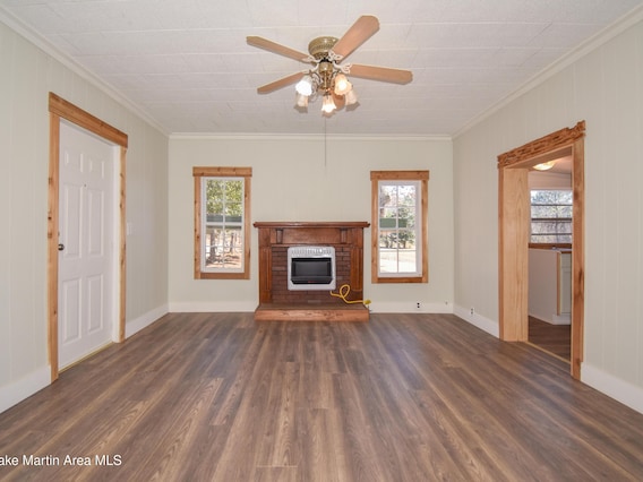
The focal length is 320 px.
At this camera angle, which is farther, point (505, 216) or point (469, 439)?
point (505, 216)

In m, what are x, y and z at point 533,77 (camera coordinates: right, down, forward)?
(2.04, -1.58, 3.17)

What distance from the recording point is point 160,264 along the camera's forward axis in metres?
4.51

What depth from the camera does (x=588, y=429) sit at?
2.00m

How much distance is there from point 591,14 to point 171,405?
3938mm

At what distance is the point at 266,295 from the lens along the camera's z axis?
4784 mm

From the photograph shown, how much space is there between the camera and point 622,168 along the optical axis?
2.38m

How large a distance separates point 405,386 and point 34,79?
3682 millimetres

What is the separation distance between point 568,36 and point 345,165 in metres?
2.92

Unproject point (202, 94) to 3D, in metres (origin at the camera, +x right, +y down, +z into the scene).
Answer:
(-1.31, -1.60, 3.43)

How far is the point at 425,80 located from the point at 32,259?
375cm

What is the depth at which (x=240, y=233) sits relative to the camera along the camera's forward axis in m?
4.93

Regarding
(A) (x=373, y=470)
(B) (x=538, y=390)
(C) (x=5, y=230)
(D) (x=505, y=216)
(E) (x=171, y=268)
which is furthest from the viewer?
(E) (x=171, y=268)

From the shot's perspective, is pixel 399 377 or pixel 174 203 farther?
pixel 174 203

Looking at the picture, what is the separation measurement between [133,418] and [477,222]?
4.24m

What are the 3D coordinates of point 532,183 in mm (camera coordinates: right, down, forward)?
(4072, -1107, 6381)

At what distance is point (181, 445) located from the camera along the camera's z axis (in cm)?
173

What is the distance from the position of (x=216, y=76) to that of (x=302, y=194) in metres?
2.22

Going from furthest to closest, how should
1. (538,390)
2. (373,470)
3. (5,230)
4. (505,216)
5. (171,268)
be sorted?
1. (171,268)
2. (505,216)
3. (538,390)
4. (5,230)
5. (373,470)

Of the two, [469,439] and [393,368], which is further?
[393,368]

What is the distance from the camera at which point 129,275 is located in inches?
146

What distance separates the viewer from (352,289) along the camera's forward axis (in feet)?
16.0

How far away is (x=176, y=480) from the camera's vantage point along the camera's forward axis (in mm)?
1472
